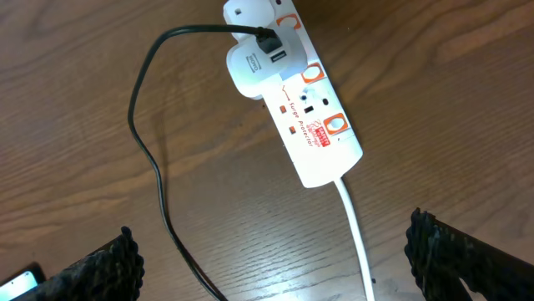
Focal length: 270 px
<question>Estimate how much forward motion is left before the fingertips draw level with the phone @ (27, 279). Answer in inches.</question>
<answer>6.6in ahead.</answer>
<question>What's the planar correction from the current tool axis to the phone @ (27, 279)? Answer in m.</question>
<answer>The gripper should go 0.303m left and 0.221m down.</answer>
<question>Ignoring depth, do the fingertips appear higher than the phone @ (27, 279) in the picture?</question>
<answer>Yes.</answer>
